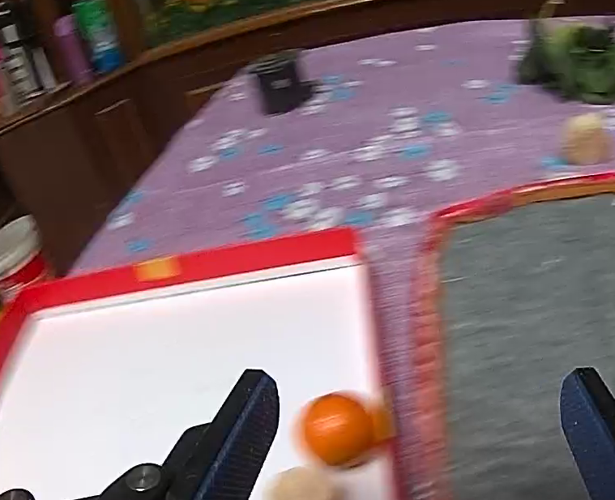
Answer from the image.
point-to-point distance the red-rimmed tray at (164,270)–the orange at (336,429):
180mm
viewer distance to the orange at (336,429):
186mm
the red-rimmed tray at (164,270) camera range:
321mm
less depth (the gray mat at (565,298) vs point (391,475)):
Point (391,475)
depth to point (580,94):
407mm
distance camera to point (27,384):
291mm
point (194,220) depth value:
420mm
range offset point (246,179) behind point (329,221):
94mm
